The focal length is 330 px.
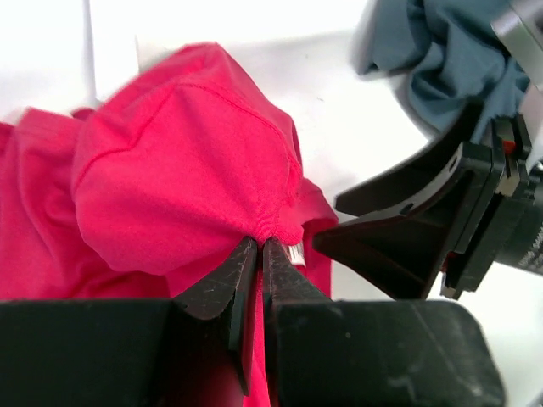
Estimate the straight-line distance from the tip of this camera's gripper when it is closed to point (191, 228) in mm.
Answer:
33

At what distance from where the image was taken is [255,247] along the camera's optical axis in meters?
0.132

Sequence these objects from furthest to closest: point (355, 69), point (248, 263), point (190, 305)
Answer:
point (355, 69) → point (248, 263) → point (190, 305)

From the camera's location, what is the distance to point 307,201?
0.255m

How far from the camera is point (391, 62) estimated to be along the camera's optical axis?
320 mm

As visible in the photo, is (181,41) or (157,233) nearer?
(157,233)

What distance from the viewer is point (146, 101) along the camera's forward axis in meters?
0.167

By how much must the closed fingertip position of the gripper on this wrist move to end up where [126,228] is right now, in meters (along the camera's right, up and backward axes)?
(-0.064, 0.007, -0.007)

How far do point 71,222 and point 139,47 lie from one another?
145 millimetres

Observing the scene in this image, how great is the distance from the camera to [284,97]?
293mm

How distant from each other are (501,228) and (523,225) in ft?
0.053

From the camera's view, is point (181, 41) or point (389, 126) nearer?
point (181, 41)

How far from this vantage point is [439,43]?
0.319 meters

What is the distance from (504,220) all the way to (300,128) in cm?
17.9

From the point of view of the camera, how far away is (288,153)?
0.547 ft

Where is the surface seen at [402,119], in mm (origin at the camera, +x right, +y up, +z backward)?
(130, 89, -334)

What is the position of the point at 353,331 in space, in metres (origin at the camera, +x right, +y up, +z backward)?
(0.008, -0.012, -0.032)

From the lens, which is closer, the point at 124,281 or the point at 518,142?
the point at 518,142

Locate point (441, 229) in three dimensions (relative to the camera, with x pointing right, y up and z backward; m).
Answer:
(0.085, -0.011, -0.168)

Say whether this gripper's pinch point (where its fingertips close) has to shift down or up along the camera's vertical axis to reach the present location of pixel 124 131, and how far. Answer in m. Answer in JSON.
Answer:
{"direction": "up", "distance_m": 0.054}

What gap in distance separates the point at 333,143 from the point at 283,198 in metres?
0.161

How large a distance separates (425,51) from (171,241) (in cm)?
31.2

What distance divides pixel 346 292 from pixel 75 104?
0.826ft

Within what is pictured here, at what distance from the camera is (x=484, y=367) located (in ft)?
0.098

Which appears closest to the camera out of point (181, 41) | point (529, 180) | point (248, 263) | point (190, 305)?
point (190, 305)

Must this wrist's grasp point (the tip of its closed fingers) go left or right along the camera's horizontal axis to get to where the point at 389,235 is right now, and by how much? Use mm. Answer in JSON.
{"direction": "right", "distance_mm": 72}

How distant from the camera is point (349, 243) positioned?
0.693ft
